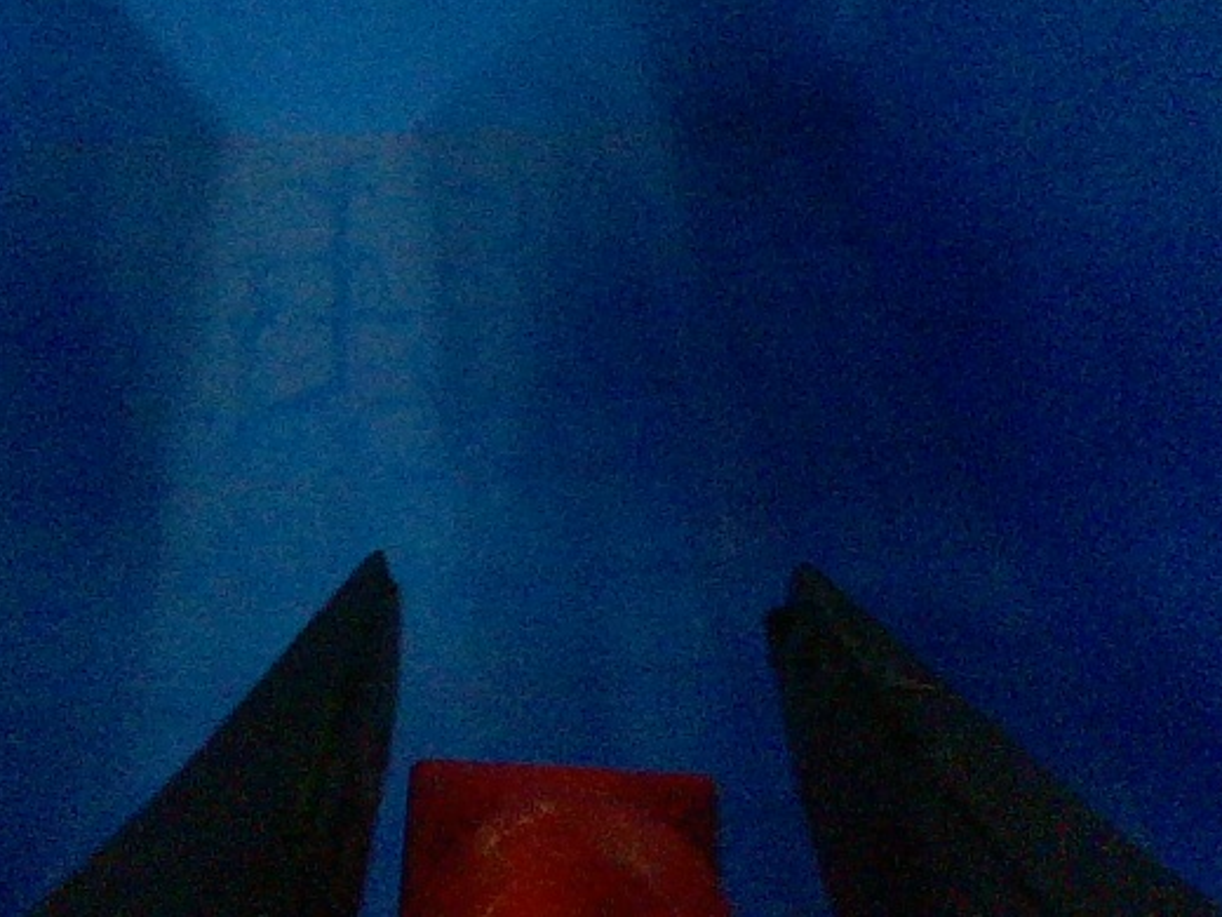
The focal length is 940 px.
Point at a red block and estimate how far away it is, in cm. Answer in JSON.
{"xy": [558, 838], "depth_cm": 7.8}
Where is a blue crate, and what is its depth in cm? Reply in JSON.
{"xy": [433, 139], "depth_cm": 35.9}
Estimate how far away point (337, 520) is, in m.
0.260
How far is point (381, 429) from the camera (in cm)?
27.9
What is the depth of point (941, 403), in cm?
29.8
